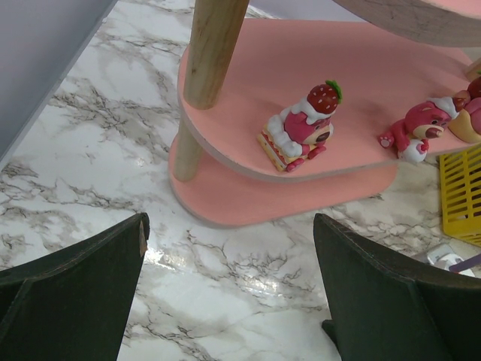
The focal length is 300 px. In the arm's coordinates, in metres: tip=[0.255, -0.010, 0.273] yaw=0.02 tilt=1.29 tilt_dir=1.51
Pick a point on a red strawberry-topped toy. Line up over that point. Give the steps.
Red strawberry-topped toy: at (294, 135)
Where the gripper would land: (183, 275)
Error right in the picture: about 0.055 m
Error up in the picture: about 0.077 m
Picture right, in the arm's axes = (cos(yaw), sin(yaw)) = (cos(0.02), sin(0.02)) = (1.000, 0.020)
Picture up, in the arm's axes = (-sin(yaw), cos(yaw)) = (-0.020, 1.000)
Move = error right * picture right + error up * picture up = 0.055 * (1.000, 0.020) + 0.077 * (-0.020, 1.000) = (0.053, 0.078) m
Goal = tip + move = (0.255, -0.010) + (0.053, 0.078) = (0.308, 0.068) m
Distance to move = sqrt(0.053^2 + 0.078^2) = 0.094 m
Lined up already (within 0.02 m)? 0.094 >= 0.02, so no
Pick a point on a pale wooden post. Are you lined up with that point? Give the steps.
Pale wooden post: at (218, 18)
Where the gripper would land: (183, 275)
Error right in the picture: about -0.015 m (measured parallel to the ground, though from here the point appears right of the landing spot)
Error up in the picture: about 0.112 m
Picture right, in the arm's axes = (cos(yaw), sin(yaw)) = (cos(0.02), sin(0.02)) = (1.000, 0.020)
Picture up, in the arm's axes = (-sin(yaw), cos(yaw)) = (-0.020, 1.000)
Move = error right * picture right + error up * picture up = -0.015 * (1.000, 0.020) + 0.112 * (-0.020, 1.000) = (-0.017, 0.112) m
Goal = tip + move = (0.255, -0.010) + (-0.017, 0.112) = (0.238, 0.102) m
Distance to move = sqrt((-0.017)^2 + 0.112^2) = 0.113 m
Lined up (within 0.02 m)? 0.113 >= 0.02, so no
